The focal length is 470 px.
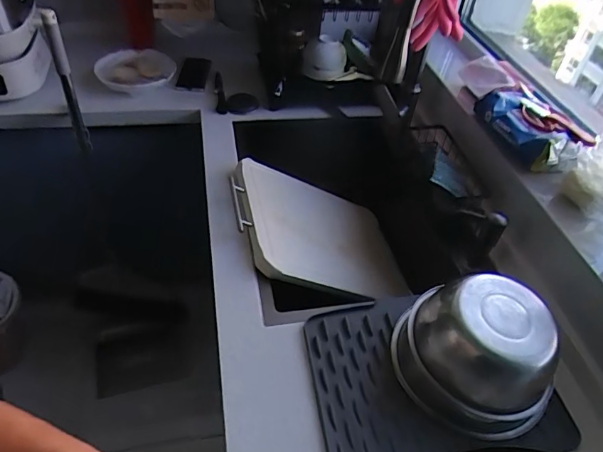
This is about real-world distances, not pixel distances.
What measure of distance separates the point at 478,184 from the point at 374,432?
1.730 ft

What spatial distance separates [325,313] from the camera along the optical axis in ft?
2.51

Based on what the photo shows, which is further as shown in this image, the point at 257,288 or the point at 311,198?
the point at 311,198

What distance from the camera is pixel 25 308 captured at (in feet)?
4.63

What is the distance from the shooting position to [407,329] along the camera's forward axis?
725 mm

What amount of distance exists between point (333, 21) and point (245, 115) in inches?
12.00

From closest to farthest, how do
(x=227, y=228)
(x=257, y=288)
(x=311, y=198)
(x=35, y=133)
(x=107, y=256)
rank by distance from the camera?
(x=257, y=288), (x=227, y=228), (x=311, y=198), (x=35, y=133), (x=107, y=256)

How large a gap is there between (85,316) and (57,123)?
2.024ft

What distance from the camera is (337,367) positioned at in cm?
69.7

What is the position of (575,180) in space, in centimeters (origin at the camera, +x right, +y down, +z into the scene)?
(45.6, -7.6, 77.5)

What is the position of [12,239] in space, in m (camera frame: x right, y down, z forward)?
(-0.818, 0.039, 1.317)

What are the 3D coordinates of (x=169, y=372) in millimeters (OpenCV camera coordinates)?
(-413, 457, 1456)

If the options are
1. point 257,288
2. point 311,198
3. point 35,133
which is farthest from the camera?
point 35,133

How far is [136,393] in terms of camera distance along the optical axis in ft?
4.79

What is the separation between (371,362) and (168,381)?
0.95 m

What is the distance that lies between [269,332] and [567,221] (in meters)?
0.56

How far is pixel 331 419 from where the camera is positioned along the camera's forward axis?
0.64 meters

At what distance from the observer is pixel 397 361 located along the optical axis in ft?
2.39

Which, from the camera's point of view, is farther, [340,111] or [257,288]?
[340,111]

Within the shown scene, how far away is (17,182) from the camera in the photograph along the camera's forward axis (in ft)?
4.01

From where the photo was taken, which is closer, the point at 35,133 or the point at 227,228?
the point at 227,228

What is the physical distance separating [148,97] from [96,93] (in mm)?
123

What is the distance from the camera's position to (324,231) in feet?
3.18
